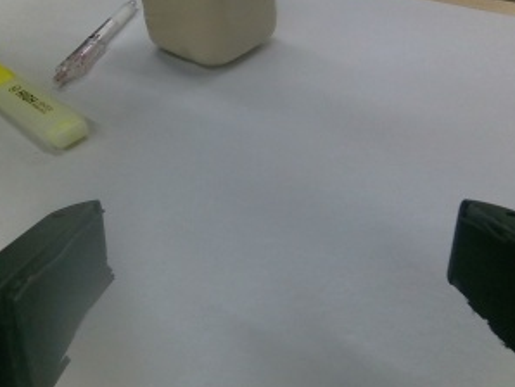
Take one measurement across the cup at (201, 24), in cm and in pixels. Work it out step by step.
Physical span ~ 9.3 cm
Endpoints: (147, 24), (275, 24)
Span in the image = 275 - 147 = 128 px
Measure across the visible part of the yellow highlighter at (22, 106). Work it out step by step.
Physical span ~ 2.7 cm
Endpoints: (12, 121), (38, 86)
Span in the image = sqrt((38 - 12)**2 + (121 - 86)**2) = 44 px
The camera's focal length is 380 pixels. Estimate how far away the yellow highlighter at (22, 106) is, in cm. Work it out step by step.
Depth = focal length * physical span / span in the image = 380 * 2.7 / 44 = 23.3 cm
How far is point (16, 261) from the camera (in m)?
0.06
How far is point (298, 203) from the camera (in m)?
0.18
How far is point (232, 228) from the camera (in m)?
0.17
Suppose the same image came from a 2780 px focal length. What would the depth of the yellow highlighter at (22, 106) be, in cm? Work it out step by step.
Depth = focal length * physical span / span in the image = 2780 * 2.7 / 44 = 170.6 cm
